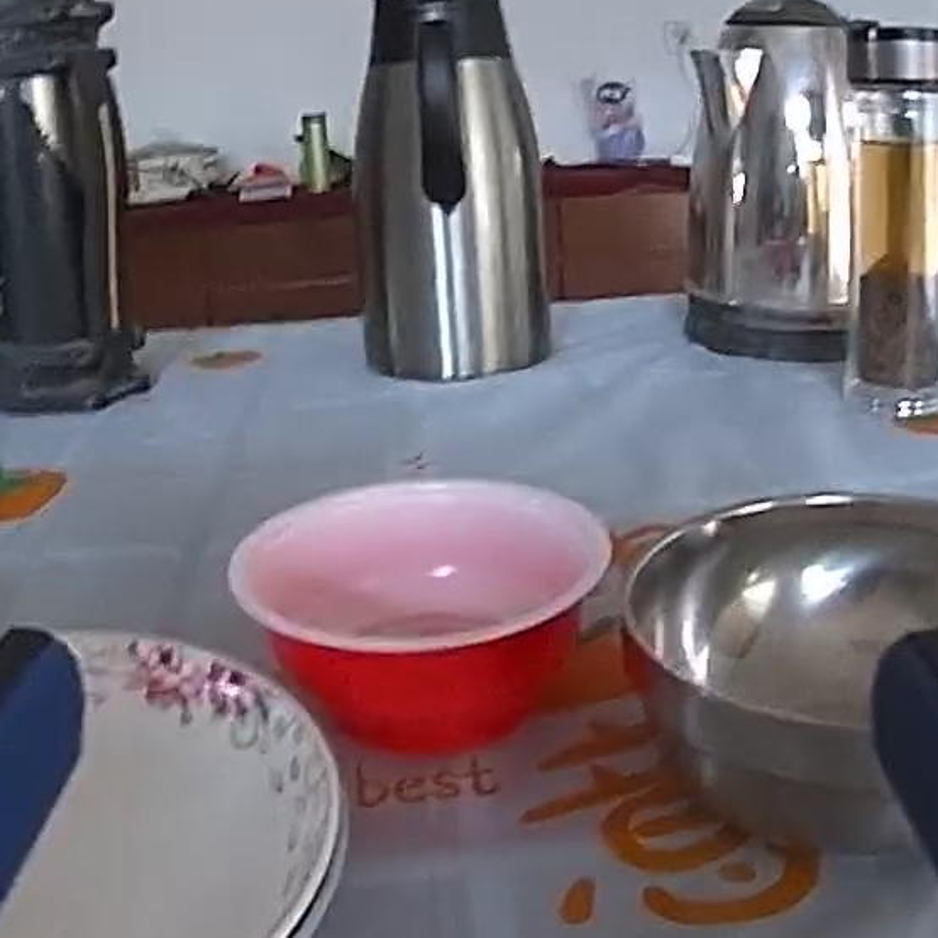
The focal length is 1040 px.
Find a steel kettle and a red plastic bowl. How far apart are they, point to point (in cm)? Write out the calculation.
Steel kettle: pixel (449, 146), depth ≈ 60.5 cm
Red plastic bowl: pixel (420, 605), depth ≈ 35.2 cm
Gap across the image ≈ 20.9 cm
Depth gap = 60.5 − 35.2 = 25.3 cm
Total distance = √(gap across the image² + depth gap²) = √(20.9² + 25.3²) = 32.8 cm
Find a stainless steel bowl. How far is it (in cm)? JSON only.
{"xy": [759, 620], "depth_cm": 28.2}
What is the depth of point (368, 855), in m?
0.247
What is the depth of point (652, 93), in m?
2.683
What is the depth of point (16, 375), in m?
0.649
